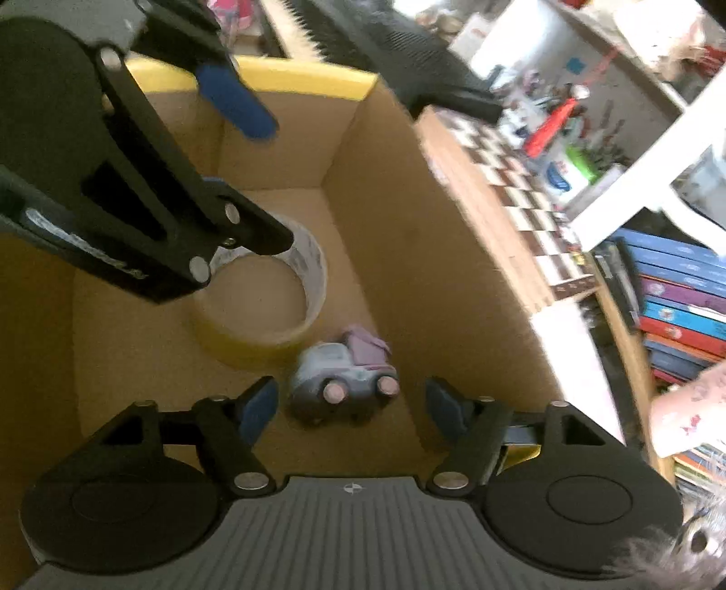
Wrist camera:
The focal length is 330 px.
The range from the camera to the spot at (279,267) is 9.0 inches.
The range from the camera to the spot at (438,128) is 14.3 inches.
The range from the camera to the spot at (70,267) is 6.4 inches.
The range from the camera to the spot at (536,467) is 2.2 inches.
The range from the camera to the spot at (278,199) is 10.2 inches.
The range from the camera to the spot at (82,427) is 5.3 inches.
